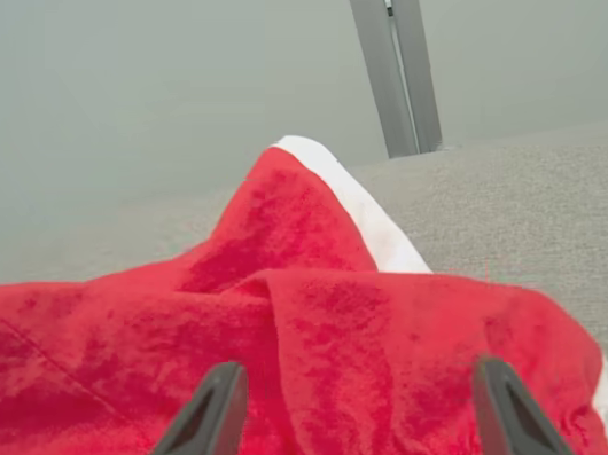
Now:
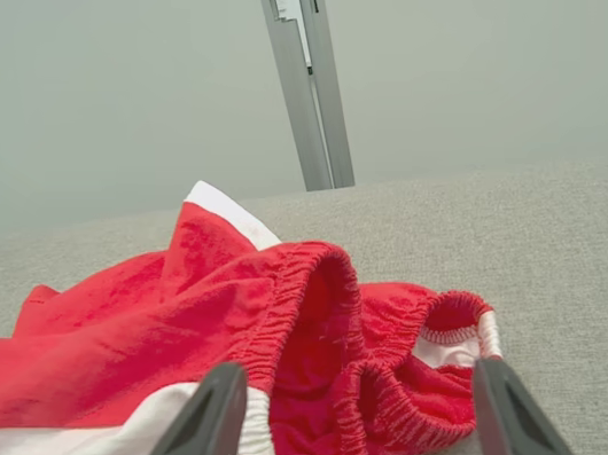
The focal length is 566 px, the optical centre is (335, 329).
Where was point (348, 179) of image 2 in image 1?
[435, 135]
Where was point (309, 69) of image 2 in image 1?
[388, 10]
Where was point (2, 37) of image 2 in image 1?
[55, 3]
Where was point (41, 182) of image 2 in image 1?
[106, 158]
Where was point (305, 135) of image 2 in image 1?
[386, 88]
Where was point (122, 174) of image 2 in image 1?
[187, 145]
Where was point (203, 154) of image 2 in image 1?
[273, 117]
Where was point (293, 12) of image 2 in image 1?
out of view
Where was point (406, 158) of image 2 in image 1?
[504, 107]
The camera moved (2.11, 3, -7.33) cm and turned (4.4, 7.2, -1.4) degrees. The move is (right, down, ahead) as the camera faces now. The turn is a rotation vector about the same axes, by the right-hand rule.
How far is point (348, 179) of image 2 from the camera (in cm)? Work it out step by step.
In image 1: (435, 135)
Lens distortion: small
Without the rotation = (435, 135) rotated by (-4.4, -7.2, 1.4) degrees = (365, 186)
Parallax in x = 365 - 348 = 17 px
Pixels from centre = 365 - 335 = 30 px
Depth = (focal length * move right - pixels from centre * move ahead) / parallax = (566 * 2.11 - 30 * (-7.33)) / 17 = (1194.26 - (-219.9)) / 17 = 1414.16 / 17 = 83.2 cm
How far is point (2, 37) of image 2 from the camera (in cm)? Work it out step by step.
In image 1: (55, 3)
Lens distortion: too large to triangulate
Depth ≈ 74.8 cm
